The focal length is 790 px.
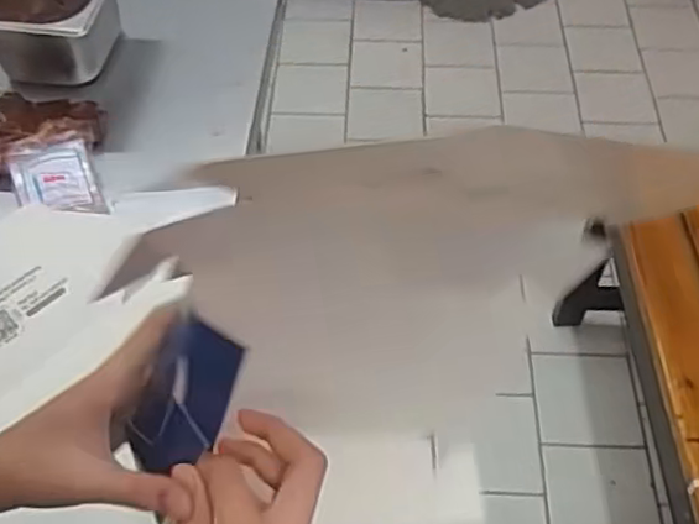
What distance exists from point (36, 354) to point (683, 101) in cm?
197.6

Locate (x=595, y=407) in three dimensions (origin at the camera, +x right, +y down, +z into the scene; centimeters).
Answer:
(47.2, 27.9, 153.3)

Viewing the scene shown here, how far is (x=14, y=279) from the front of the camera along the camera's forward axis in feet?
2.19

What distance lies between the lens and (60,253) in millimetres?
683

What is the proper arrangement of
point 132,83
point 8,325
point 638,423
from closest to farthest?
point 8,325, point 132,83, point 638,423

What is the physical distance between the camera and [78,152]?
31.19 inches

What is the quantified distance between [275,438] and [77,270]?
379 mm

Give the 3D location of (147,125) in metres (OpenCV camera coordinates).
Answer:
(-0.220, -0.149, 0.862)

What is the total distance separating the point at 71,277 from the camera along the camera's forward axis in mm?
676

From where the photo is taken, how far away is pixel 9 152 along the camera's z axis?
79.2 centimetres

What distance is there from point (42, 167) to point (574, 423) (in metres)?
1.12

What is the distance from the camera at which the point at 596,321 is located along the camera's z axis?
162.7cm

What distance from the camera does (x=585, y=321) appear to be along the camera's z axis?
1631mm

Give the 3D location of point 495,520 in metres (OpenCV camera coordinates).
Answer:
(0.252, 0.447, 1.378)

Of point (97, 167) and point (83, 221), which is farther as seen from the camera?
point (97, 167)

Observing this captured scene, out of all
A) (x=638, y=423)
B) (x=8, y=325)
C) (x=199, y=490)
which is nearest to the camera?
(x=199, y=490)

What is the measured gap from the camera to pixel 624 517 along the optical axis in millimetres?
1397

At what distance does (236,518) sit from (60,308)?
399 millimetres

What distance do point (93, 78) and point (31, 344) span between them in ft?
1.25

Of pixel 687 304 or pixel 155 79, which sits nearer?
pixel 155 79

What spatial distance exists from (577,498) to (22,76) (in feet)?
3.65

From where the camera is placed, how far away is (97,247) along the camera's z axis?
27.07 inches
